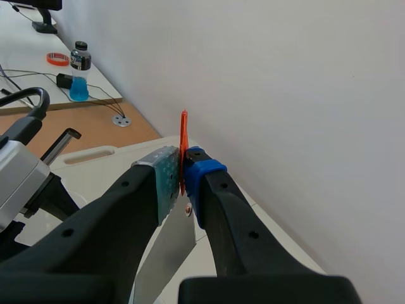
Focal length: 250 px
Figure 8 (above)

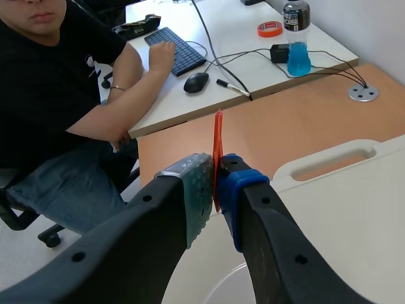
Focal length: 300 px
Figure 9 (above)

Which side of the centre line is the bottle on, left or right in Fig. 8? left
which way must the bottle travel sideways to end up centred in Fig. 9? left
